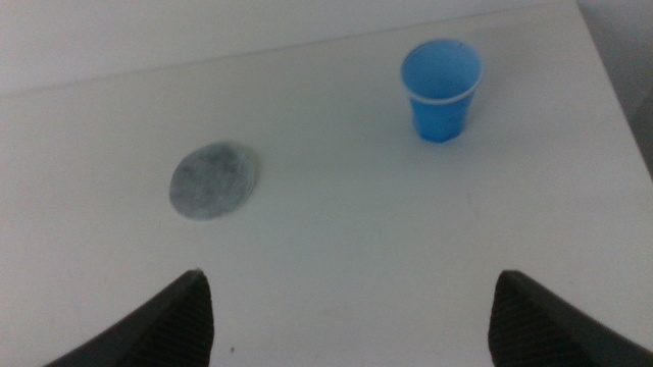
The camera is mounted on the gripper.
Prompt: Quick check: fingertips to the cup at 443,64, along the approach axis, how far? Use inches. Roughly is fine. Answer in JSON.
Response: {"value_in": 13}

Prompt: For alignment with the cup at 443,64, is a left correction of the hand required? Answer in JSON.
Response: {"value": false}

